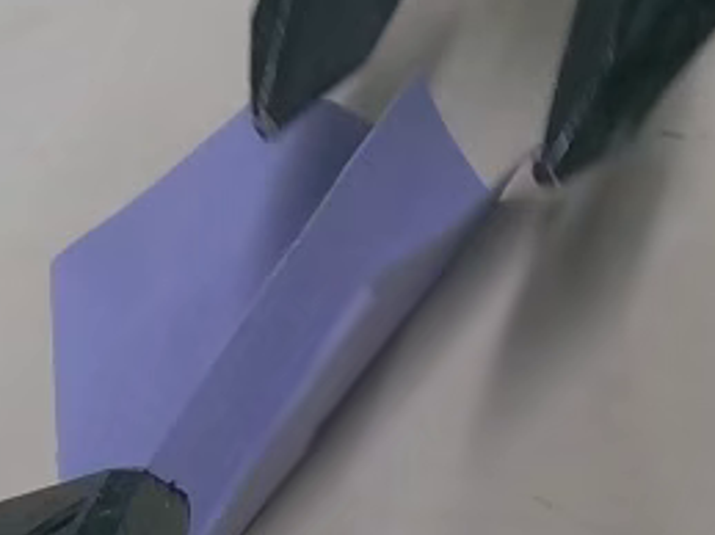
<question>The point at (213, 252) — depth? Report lengths in cm. No need to be exact.</question>
<answer>23 cm</answer>
<question>Please compute the straight-line distance between the point at (644, 56) and the point at (40, 437). Report lengths in cm. No need to be exact.</question>
<answer>13 cm</answer>
<question>Tell me how far it is between the point at (202, 166) and the point at (73, 304). Report lengths in cm. No need to be exact.</question>
<answer>4 cm</answer>
<question>How far away from the viewer does the point at (202, 166) sit? Report lengths in cm. No need to be exact.</question>
<answer>24 cm</answer>
<question>Can you tell how far the point at (650, 478) is from the camera? Report lengths in cm. No need to be exact.</question>
<answer>18 cm</answer>
<question>Is the point at (161, 519) in front of the point at (40, 437), as seen from the camera? (yes/no)</question>
<answer>yes</answer>
